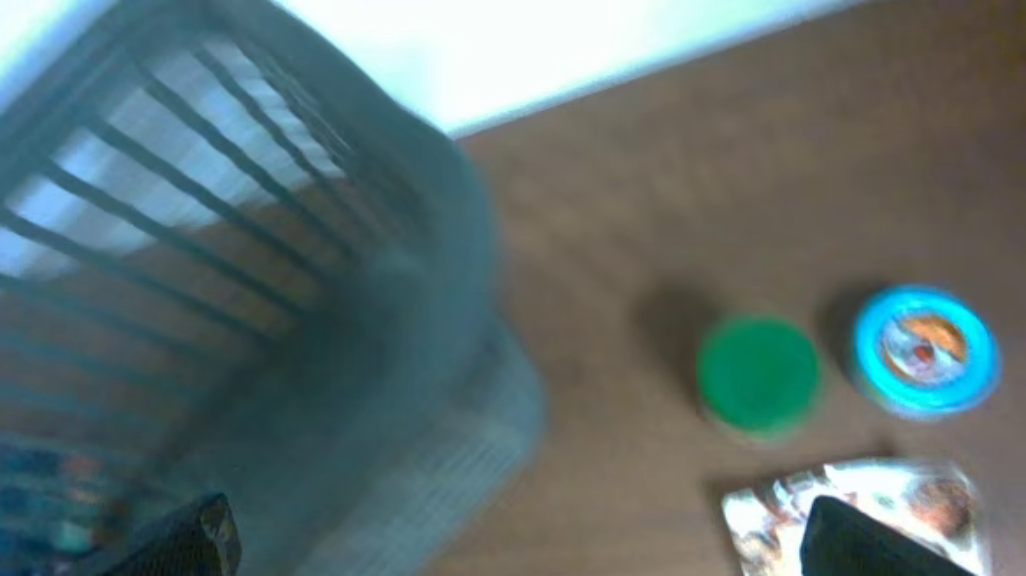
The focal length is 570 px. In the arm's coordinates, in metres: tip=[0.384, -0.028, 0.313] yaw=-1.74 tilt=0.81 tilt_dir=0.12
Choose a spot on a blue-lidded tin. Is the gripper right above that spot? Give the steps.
Blue-lidded tin: pixel (926, 350)
Spot straight below the gripper: (656, 519)
Offset right in the picture ≈ 0.172 m
Offset up in the picture ≈ 0.100 m
Picture right, in the arm's axes = (cos(yaw), sin(yaw)) = (cos(-1.74), sin(-1.74)) = (-0.168, -0.986)
Picture up, in the arm's axes = (-sin(yaw), cos(yaw)) = (0.986, -0.168)
Move = offset right · picture right + offset up · picture up = 0.172 · (-0.168, -0.986) + 0.100 · (0.986, -0.168) = (0.070, -0.186) m
New position = tip + move = (0.384, -0.028) + (0.070, -0.186) = (0.454, -0.214) m
Distance to move = √(0.070² + (-0.186)²) = 0.199 m
Lined up (within 0.02 m)? 0.199 ≥ 0.02, so no
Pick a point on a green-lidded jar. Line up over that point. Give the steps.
Green-lidded jar: pixel (759, 359)
Spot straight below the gripper: (656, 519)
Offset right in the picture ≈ 0.069 m
Offset up in the picture ≈ 0.088 m
Picture right, in the arm's axes = (cos(yaw), sin(yaw)) = (cos(-1.74), sin(-1.74)) = (-0.168, -0.986)
Picture up, in the arm's axes = (-sin(yaw), cos(yaw)) = (0.986, -0.168)
Move = offset right · picture right + offset up · picture up = 0.069 · (-0.168, -0.986) + 0.088 · (0.986, -0.168) = (0.075, -0.083) m
New position = tip + move = (0.384, -0.028) + (0.075, -0.083) = (0.459, -0.111) m
Distance to move = √(0.075² + (-0.083)²) = 0.112 m
Lined up to begin with (within 0.02 m)? 0.112 ≥ 0.02, so no
